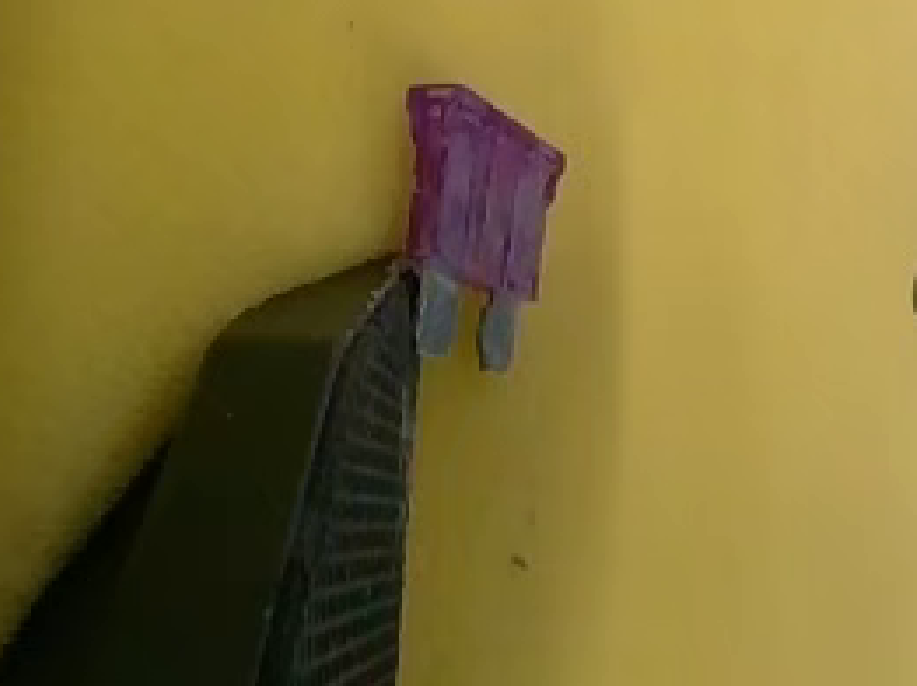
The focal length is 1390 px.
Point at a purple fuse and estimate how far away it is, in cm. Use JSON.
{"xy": [484, 187], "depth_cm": 10.9}
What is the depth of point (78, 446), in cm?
7.1
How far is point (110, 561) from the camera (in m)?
0.068
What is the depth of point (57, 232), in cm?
7.7
